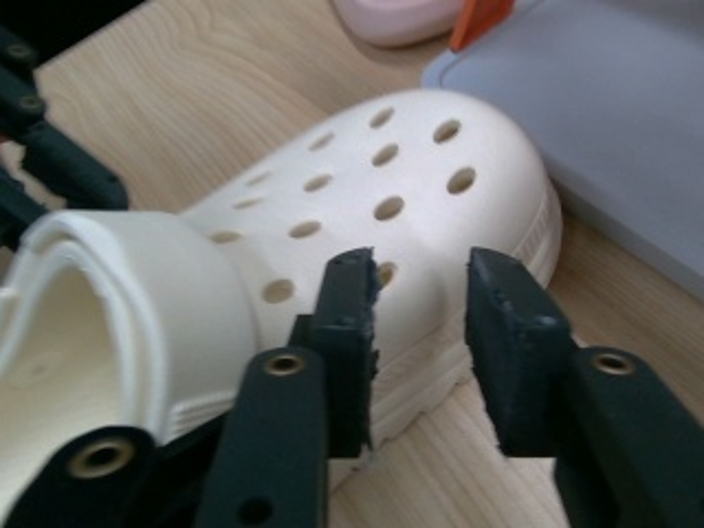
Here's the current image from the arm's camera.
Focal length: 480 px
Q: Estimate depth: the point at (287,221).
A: About 148 mm.
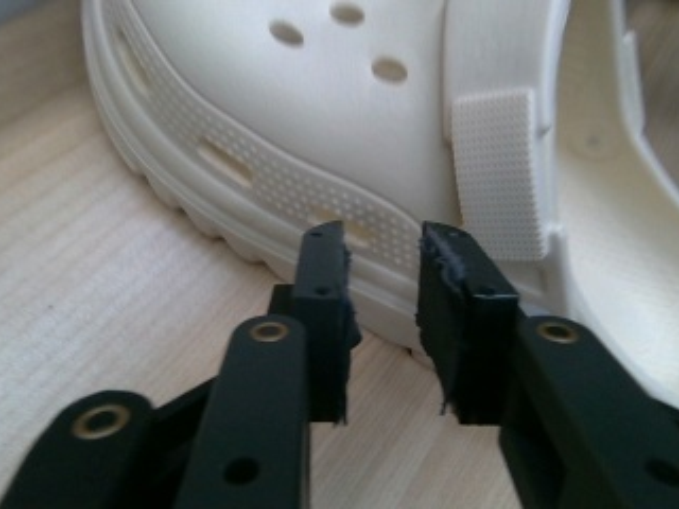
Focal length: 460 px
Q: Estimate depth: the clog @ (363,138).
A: About 126 mm.
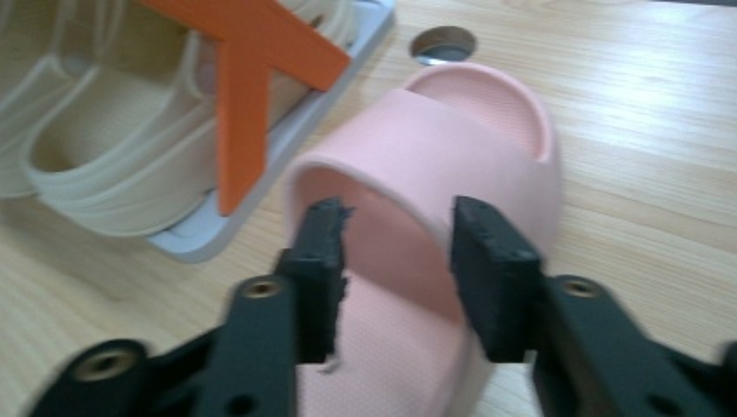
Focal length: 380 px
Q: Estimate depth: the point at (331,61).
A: About 252 mm.
